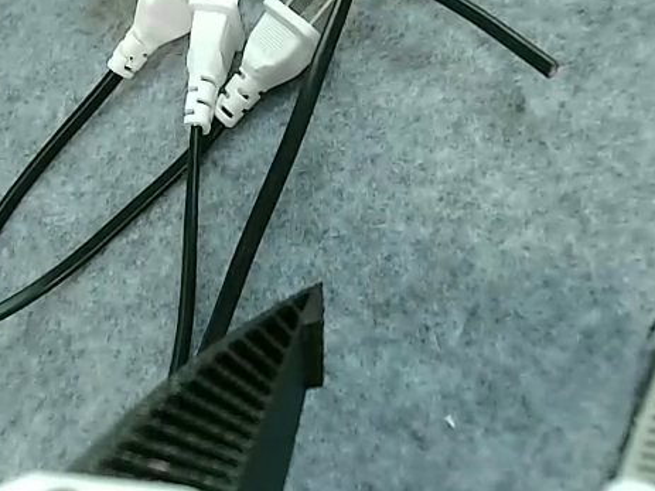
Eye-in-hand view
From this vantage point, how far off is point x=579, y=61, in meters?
0.148 m
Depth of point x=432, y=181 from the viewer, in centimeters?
15.7 cm
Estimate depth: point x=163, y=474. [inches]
3.3 in
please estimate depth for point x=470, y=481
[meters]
0.134 m
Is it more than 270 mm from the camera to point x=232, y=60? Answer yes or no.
no
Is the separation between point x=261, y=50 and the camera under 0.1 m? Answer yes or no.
no
